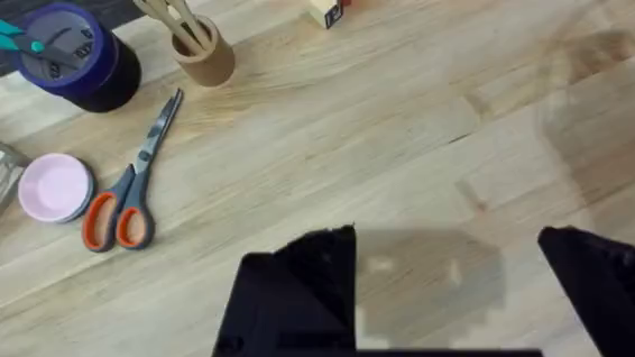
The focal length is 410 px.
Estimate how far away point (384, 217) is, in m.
0.467
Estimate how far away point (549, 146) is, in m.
0.477
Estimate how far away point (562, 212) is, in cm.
46.3
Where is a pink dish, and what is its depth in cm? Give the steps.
Pixel: (56, 186)
Edges: (56, 153), (56, 222)
Size in pixels = 222 − 153 = 69 px
Real size ≈ 8.1 cm
Depth = focal length × real size ÷ size in pixels = 410 × 8.1 ÷ 69 = 48.1 cm
